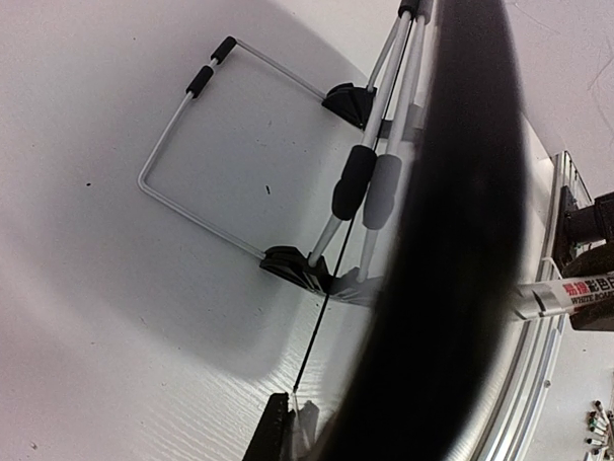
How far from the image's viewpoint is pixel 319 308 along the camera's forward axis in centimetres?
24.3

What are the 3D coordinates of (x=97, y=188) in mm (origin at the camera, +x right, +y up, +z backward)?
(-131, 26, -188)

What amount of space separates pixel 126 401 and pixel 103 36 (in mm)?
262

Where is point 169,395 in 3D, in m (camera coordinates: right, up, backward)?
(-0.082, -0.100, -0.181)

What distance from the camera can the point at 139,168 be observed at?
0.204 meters

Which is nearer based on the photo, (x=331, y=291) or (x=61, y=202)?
(x=61, y=202)

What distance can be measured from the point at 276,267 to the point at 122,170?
120 millimetres

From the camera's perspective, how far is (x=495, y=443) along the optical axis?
0.294 metres

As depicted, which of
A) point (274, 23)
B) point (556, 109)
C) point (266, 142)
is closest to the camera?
point (266, 142)

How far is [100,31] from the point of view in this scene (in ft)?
0.684

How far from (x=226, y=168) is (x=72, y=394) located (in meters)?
0.179

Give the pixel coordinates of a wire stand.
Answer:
(188, 205)

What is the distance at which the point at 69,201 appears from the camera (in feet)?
0.583

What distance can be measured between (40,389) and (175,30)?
0.280 meters

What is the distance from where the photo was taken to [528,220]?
445 mm

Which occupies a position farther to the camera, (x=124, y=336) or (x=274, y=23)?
(x=274, y=23)

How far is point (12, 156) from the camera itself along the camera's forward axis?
0.162m

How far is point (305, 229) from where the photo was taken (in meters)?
0.253
